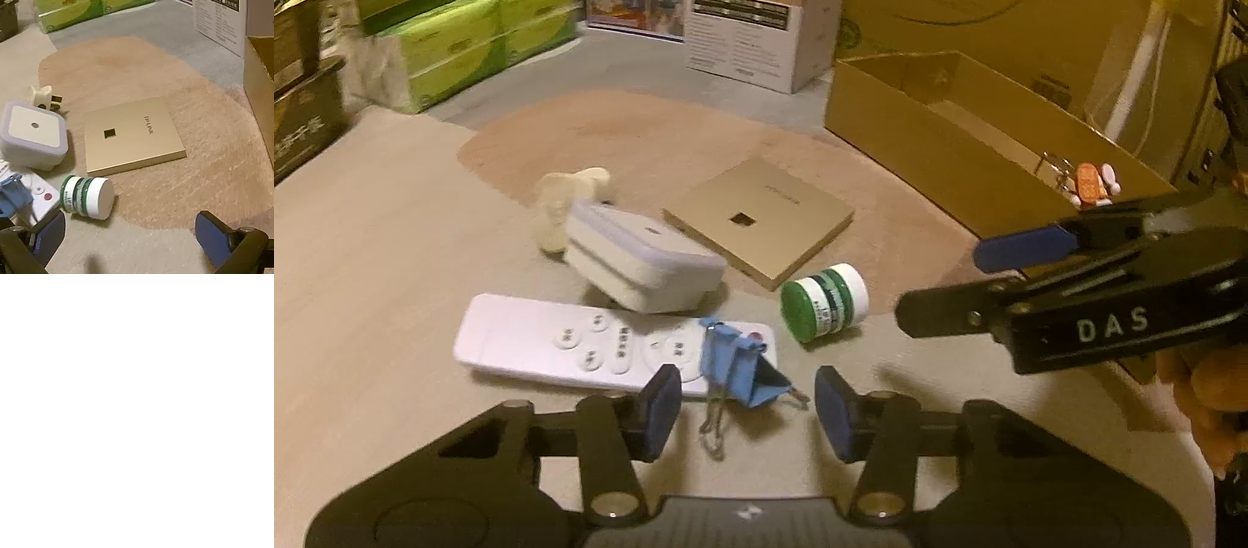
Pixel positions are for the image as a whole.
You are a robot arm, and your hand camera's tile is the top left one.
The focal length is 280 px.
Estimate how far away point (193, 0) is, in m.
0.40
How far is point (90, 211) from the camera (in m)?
0.20
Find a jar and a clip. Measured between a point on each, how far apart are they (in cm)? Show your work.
Jar: pixel (88, 193), depth ≈ 19.6 cm
Clip: pixel (9, 195), depth ≈ 19.6 cm
Difference across the image ≈ 6.2 cm
Depth difference = 19.6 - 19.6 = 0.0 cm
Total distance = √(difference across the image² + depth difference²) = √(6.2² + 0.0²) = 6.2 cm
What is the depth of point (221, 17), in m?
0.35
